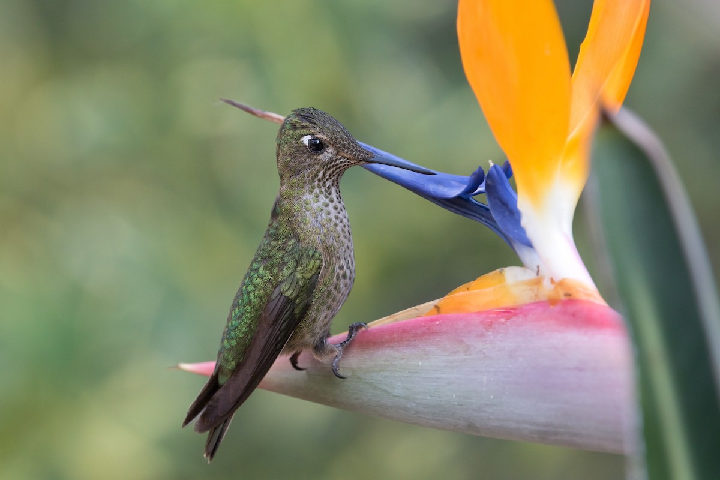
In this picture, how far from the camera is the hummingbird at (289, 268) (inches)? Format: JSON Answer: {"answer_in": 10.5}
